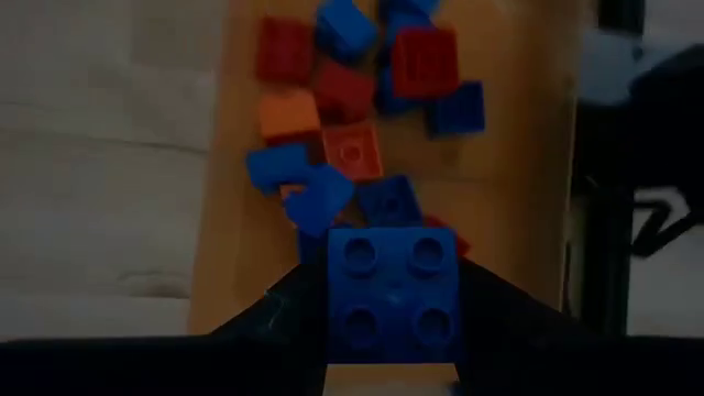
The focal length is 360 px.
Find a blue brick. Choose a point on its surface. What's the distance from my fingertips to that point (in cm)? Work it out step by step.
Where the fingertips would meet: pixel (390, 260), depth ≈ 10.9 cm
Blue brick: pixel (394, 325), depth ≈ 8.1 cm
Ahead = object depth − fingertip depth = 8.1 − 10.9 = -2.8 cm
Right of the fingertips ≈ -0.2 cm
Down from the fingertips ≈ 1.0 cm
Total distance = √(ahead² + right² + down²) = √((-2.8)² + (-0.2)² + 1.0²) = 3.0 cm
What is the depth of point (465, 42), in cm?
24.9
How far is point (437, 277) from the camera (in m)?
0.08
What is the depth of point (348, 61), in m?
0.21
